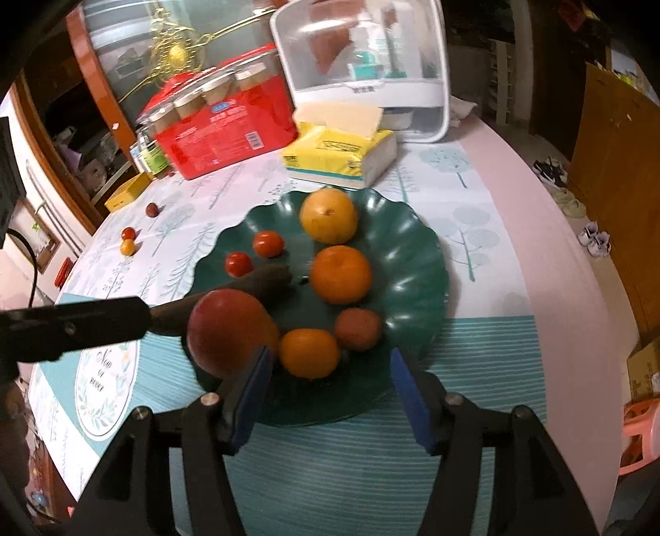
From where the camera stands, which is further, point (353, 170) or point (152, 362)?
point (353, 170)

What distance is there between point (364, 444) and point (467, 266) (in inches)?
6.77

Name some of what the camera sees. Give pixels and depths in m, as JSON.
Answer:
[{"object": "yellow tissue pack", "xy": [340, 157], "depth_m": 0.274}, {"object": "dark green scalloped plastic plate", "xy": [417, 264], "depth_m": 0.200}]

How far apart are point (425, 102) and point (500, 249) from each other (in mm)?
242

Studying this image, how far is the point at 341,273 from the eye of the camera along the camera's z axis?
0.599 ft

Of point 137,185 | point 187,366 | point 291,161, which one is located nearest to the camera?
point 187,366

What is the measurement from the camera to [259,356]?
10.7 cm

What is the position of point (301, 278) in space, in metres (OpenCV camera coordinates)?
(-0.027, -0.005, 0.230)

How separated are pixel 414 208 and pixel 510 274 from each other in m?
0.127

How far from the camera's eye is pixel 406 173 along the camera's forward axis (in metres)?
0.305

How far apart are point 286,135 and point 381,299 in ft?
1.328

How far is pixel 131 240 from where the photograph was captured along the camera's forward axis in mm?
361

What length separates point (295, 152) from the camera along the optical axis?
0.310 m

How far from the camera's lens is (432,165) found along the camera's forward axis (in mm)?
308

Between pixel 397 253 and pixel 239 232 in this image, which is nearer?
pixel 397 253

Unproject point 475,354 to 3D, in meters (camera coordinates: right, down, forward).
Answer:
(0.109, 0.053, 0.161)

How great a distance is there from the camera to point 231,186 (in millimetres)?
396

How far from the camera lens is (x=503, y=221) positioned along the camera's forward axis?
226mm
